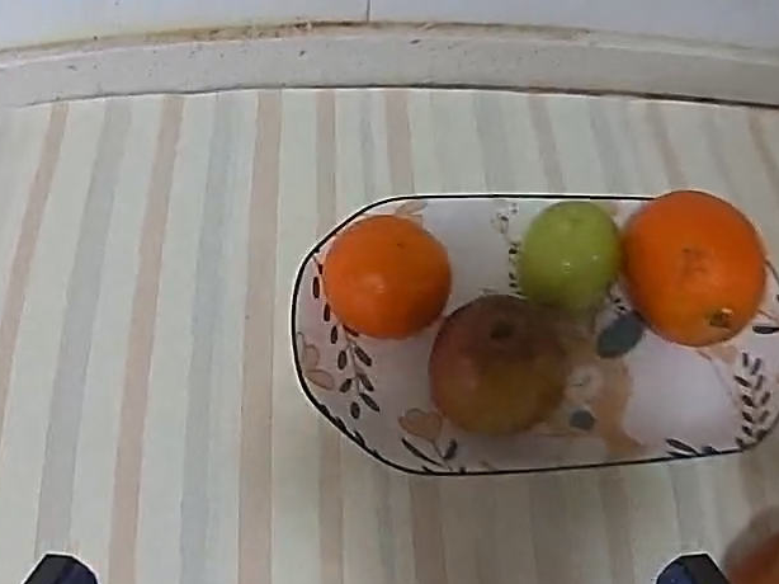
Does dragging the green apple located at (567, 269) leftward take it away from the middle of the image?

no

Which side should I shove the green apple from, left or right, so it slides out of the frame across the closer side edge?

left

